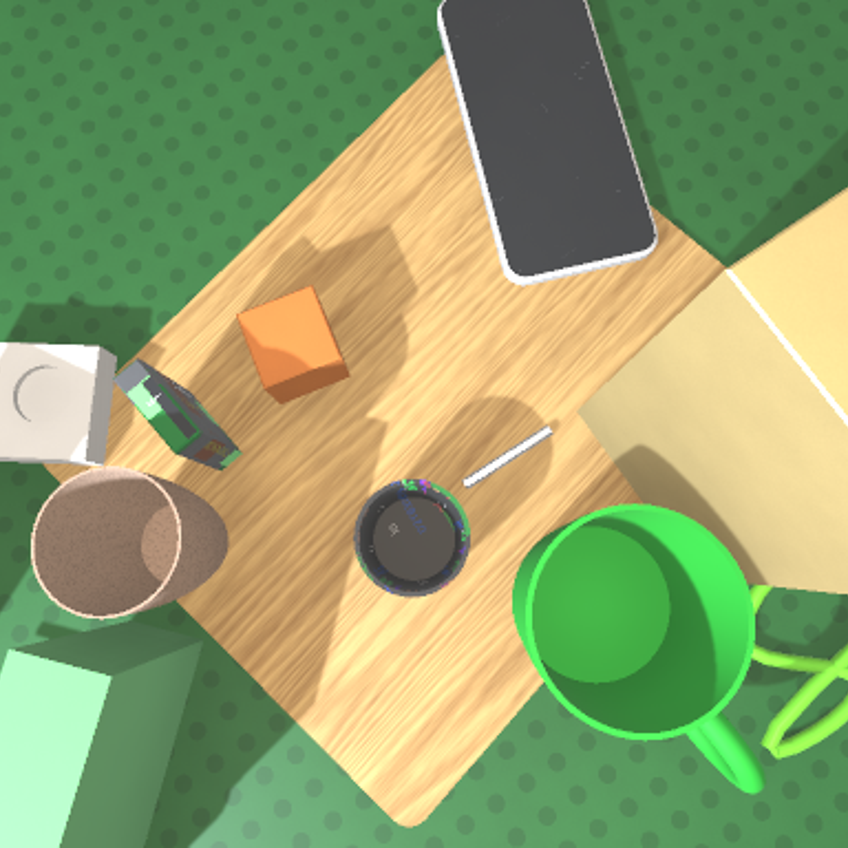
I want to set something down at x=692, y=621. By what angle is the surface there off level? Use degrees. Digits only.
87
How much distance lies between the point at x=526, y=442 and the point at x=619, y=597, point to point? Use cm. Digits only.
8
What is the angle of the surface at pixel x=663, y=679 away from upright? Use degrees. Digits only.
3
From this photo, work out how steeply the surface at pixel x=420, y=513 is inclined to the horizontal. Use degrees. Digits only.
1
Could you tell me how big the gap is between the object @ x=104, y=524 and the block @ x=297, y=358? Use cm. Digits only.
5
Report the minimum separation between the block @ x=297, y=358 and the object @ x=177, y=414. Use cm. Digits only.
3
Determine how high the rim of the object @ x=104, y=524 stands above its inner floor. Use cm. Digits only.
8
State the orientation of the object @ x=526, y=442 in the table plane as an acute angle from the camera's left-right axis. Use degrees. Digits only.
33
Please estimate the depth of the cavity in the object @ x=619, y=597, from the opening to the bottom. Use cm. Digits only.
7
